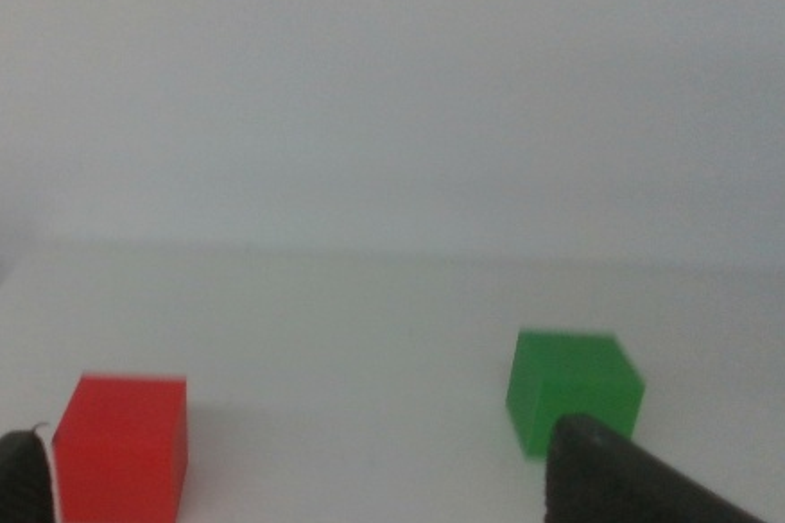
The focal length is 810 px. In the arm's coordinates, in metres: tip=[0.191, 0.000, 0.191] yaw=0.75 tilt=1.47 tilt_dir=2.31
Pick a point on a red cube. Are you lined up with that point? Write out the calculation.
Red cube: at (120, 450)
Going straight down, the gripper lands: below the image
Error right in the image ≈ -0.060 m
Error up in the image ≈ 0.178 m
Image right, in the arm's axes = (cos(yaw), sin(yaw)) = (cos(0.75), sin(0.75)) = (0.732, 0.682)
Image up, in the arm's axes = (-sin(yaw), cos(yaw)) = (-0.682, 0.732)
Move = error right * image right + error up * image up = -0.060 * (0.732, 0.682) + 0.178 * (-0.682, 0.732) = (-0.165, 0.089) m
New position = tip + move = (0.191, 0.000) + (-0.165, 0.089) = (0.026, 0.089) m
Distance to move = sqrt((-0.165)^2 + 0.089^2) = 0.187 m
Lined up (within 0.02 m)? 0.187 >= 0.02, so no
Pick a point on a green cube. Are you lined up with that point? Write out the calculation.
Green cube: at (572, 391)
Going straight down, the gripper lands: below the image
Error right in the image ≈ 0.153 m
Error up in the image ≈ 0.235 m
Image right, in the arm's axes = (cos(yaw), sin(yaw)) = (cos(0.75), sin(0.75)) = (0.732, 0.682)
Image up, in the arm's axes = (-sin(yaw), cos(yaw)) = (-0.682, 0.732)
Move = error right * image right + error up * image up = 0.153 * (0.732, 0.682) + 0.235 * (-0.682, 0.732) = (-0.048, 0.276) m
New position = tip + move = (0.191, 0.000) + (-0.048, 0.276) = (0.143, 0.276) m
Distance to move = sqrt((-0.048)^2 + 0.276^2) = 0.280 m
Lined up (within 0.02 m)? 0.280 >= 0.02, so no
